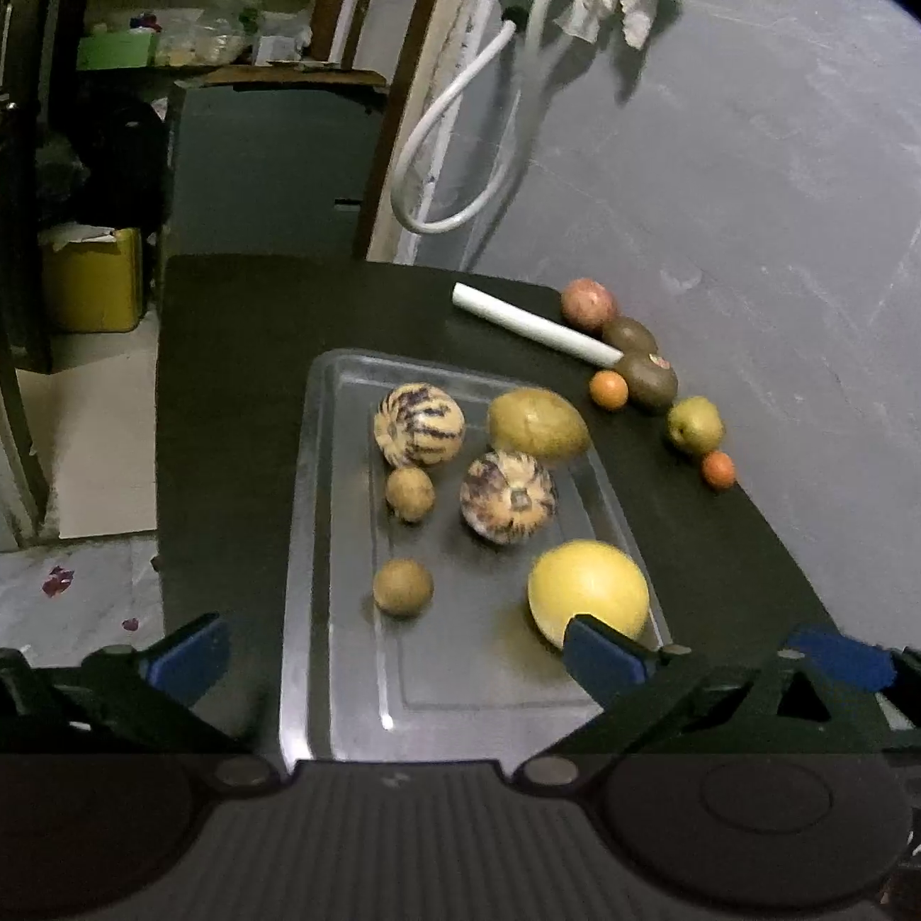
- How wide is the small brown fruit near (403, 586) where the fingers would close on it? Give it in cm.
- 2.8 cm
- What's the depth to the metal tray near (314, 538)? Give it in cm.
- 26.1 cm
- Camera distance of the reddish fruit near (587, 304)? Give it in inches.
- 20.6 in
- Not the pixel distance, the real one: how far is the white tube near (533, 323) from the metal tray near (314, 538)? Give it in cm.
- 33.4 cm
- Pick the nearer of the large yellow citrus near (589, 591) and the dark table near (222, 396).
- The large yellow citrus
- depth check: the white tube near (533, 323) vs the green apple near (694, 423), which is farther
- The white tube
